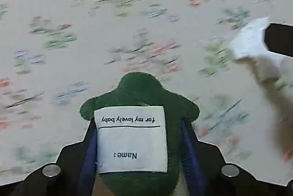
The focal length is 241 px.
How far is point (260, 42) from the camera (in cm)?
17.5
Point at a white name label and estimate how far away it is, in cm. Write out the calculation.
Position in the image: (132, 142)
Opposite edges: (97, 140), (166, 139)
Apparent size = √((166 - 97)² + (140 - 139)²) = 69 px
Real size ≈ 3.0 cm
Distance from the camera = focal length × real size / apparent size = 241 × 3.0 / 69 = 10.5 cm
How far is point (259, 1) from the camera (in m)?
0.229
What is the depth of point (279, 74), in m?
0.170
